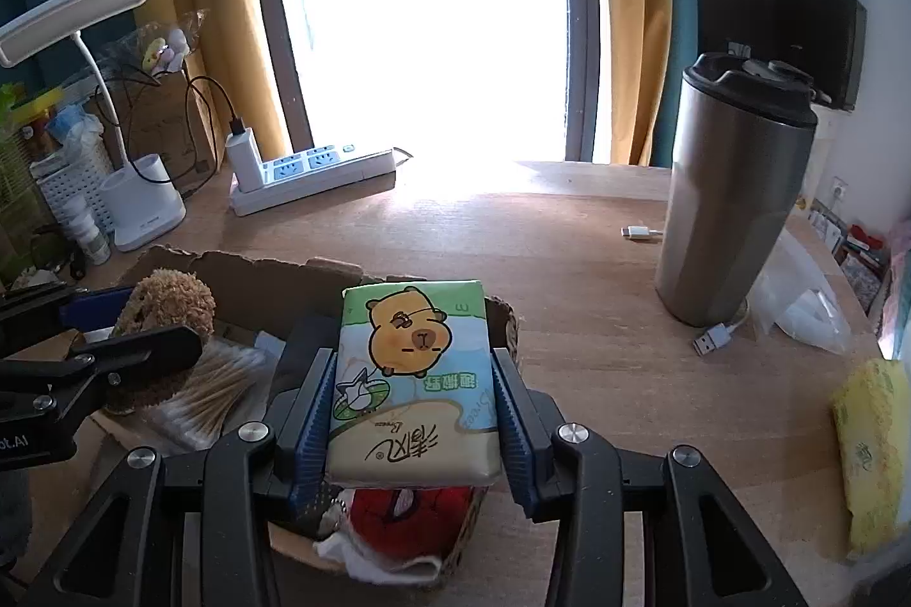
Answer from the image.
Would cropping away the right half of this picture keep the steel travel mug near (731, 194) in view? No.
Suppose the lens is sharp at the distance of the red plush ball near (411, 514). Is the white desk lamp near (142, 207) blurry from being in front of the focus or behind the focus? Behind the focus.
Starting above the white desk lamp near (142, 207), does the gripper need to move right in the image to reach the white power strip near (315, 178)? Yes.
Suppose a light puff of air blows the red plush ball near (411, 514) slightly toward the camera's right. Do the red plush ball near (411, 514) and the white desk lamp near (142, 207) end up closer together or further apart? Further apart.
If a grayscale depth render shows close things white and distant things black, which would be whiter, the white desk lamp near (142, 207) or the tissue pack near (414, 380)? The tissue pack.
